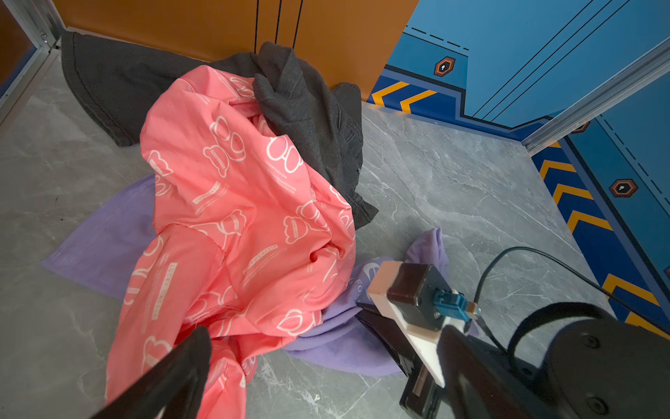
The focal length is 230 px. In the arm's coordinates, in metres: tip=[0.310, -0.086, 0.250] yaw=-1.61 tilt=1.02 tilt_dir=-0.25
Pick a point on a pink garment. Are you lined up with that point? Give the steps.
Pink garment: pixel (245, 264)
Spot straight below the gripper: (275, 345)
Error right in the picture ≈ -0.036 m
Error up in the picture ≈ 0.068 m
Picture right, in the arm's axes = (cos(yaw), sin(yaw)) = (cos(-1.61), sin(-1.61)) = (-0.039, -0.999)
Picture up, in the arm's axes = (-sin(yaw), cos(yaw)) = (0.999, -0.039)
Move = error right × picture right + error up × picture up = -0.036 × (-0.039, -0.999) + 0.068 × (0.999, -0.039) = (0.069, 0.033) m
Target = tip + move = (0.310, -0.086) + (0.069, 0.033) = (0.379, -0.053) m
Distance to move = √(0.069² + 0.033²) = 0.076 m
Lined up (within 0.02 m)? 0.076 ≥ 0.02, so no
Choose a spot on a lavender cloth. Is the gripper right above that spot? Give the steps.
Lavender cloth: pixel (96, 256)
Spot straight below the gripper: (275, 345)
Error right in the picture ≈ -0.202 m
Error up in the picture ≈ 0.088 m
Picture right, in the arm's axes = (cos(yaw), sin(yaw)) = (cos(-1.61), sin(-1.61)) = (-0.039, -0.999)
Picture up, in the arm's axes = (-sin(yaw), cos(yaw)) = (0.999, -0.039)
Move = error right × picture right + error up × picture up = -0.202 × (-0.039, -0.999) + 0.088 × (0.999, -0.039) = (0.096, 0.198) m
Target = tip + move = (0.310, -0.086) + (0.096, 0.198) = (0.406, 0.112) m
Distance to move = √(0.096² + 0.198²) = 0.220 m
Lined up (within 0.02 m)? 0.220 ≥ 0.02, so no
